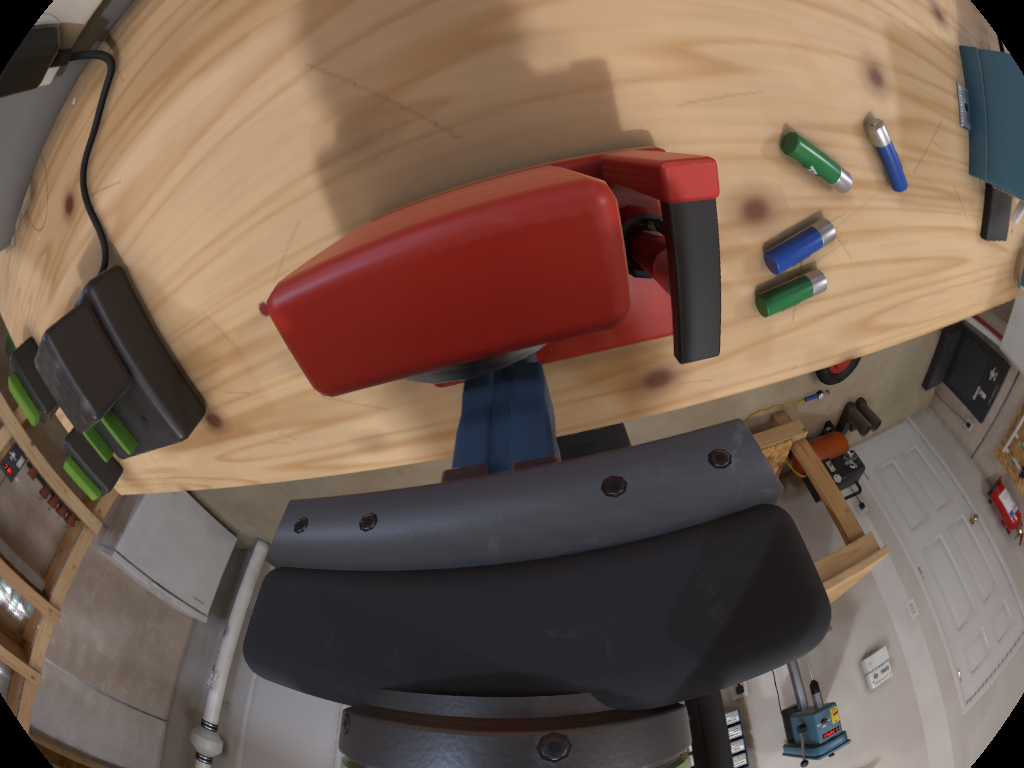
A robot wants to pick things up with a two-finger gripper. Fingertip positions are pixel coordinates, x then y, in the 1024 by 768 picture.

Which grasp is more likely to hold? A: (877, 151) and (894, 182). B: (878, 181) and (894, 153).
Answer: B

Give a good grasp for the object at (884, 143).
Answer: [[864, 167], [896, 143]]

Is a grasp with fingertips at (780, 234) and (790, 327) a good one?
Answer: No

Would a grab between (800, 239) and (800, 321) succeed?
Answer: No

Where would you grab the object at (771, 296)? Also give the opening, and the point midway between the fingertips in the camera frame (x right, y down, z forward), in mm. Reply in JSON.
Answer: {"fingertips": [[742, 317], [827, 264]], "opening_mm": 72, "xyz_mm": [159, -54, 160]}

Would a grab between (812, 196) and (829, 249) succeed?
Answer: Yes

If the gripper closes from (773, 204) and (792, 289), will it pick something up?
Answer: No

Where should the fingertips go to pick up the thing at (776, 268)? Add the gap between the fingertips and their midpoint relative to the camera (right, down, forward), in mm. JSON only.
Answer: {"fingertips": [[736, 265], [843, 220]], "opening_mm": 87, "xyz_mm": [154, -78, 143]}

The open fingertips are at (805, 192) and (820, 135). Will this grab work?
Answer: Yes

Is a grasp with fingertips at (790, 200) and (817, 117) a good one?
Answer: Yes

